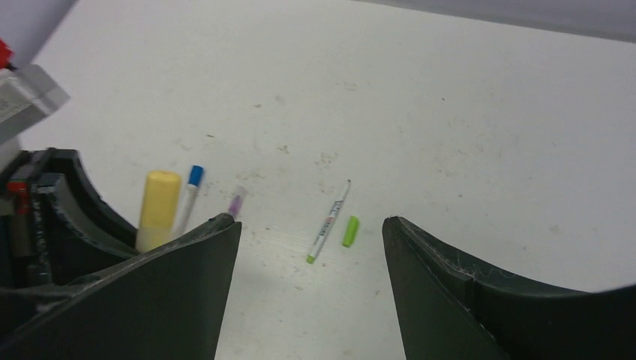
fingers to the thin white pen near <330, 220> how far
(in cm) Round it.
31

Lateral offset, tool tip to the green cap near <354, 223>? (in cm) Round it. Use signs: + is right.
6

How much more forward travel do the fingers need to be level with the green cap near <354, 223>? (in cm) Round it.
16

